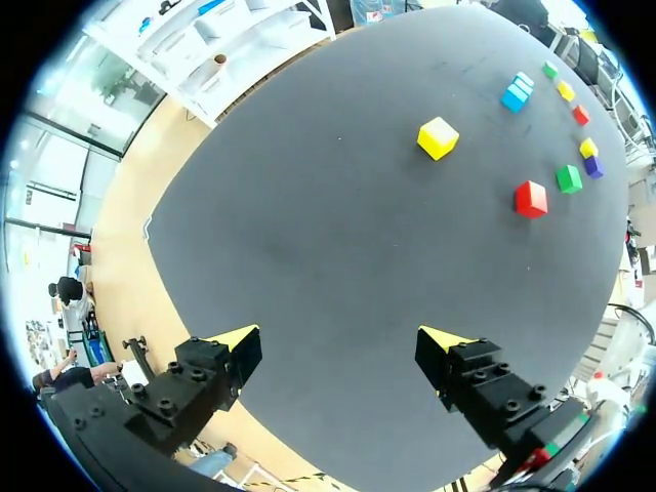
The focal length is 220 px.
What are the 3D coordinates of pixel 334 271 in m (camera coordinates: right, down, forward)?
(-0.003, 0.020, 0.209)

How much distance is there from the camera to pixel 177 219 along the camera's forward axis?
0.258m

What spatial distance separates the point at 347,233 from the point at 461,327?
0.494ft

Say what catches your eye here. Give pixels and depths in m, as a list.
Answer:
- counter (338,236): 0.211 m

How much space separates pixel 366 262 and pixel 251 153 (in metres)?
0.198

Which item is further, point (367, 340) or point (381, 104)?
point (381, 104)

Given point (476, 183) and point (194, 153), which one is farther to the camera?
point (194, 153)

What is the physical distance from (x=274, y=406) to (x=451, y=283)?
247 millimetres

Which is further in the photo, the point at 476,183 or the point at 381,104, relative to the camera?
the point at 381,104

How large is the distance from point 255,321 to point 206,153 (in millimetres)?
254

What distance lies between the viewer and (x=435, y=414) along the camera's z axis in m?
0.173

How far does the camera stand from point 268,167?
234mm

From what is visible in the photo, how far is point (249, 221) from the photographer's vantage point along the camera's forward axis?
23.1 centimetres

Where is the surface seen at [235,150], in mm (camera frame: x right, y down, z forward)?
(-140, -137, 248)

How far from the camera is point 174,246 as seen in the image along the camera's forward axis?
0.254 metres

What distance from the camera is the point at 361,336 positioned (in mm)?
198

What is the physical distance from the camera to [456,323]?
0.182 m

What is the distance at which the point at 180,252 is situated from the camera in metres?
0.251
